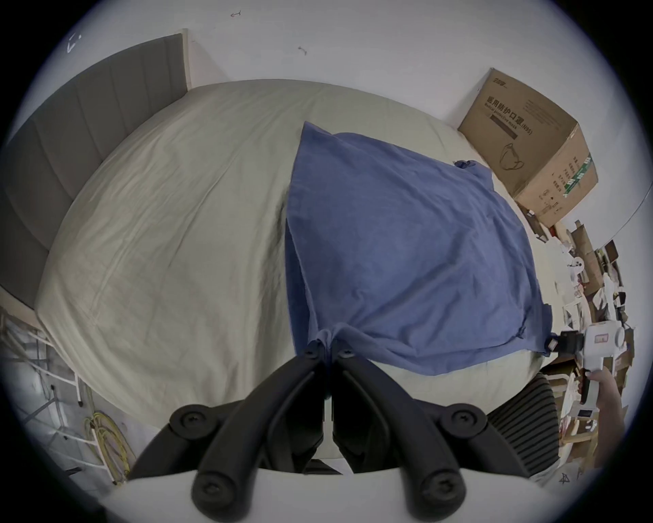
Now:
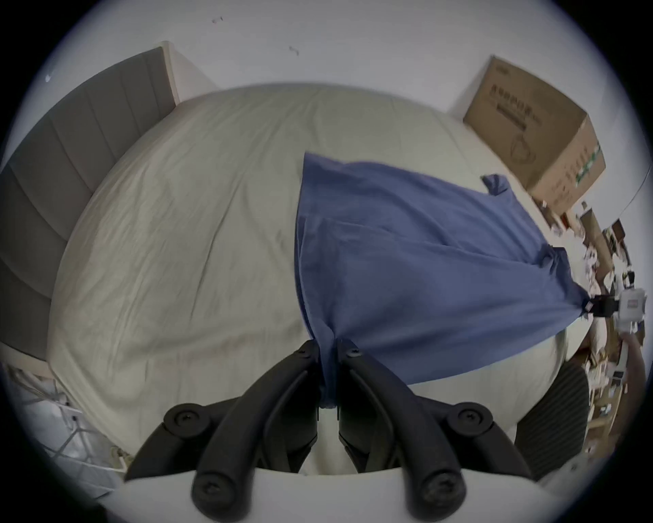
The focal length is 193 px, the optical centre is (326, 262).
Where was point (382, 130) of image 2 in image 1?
[372, 127]
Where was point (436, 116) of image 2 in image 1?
[430, 122]
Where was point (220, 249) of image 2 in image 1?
[214, 203]
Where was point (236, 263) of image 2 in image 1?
[226, 214]
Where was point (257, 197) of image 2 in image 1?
[251, 168]
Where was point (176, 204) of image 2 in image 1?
[180, 169]
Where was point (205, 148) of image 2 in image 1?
[212, 127]
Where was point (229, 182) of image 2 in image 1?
[229, 154]
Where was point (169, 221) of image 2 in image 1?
[173, 181]
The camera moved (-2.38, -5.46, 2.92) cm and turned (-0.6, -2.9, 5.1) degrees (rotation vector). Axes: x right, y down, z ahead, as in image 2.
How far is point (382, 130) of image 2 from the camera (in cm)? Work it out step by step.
In image 1: (372, 127)
Lens distortion: too large to triangulate
Estimated depth ≈ 38.7 cm
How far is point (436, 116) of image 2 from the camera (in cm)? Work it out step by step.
In image 1: (430, 122)
Lens distortion: too large to triangulate
Estimated depth ≈ 56.1 cm
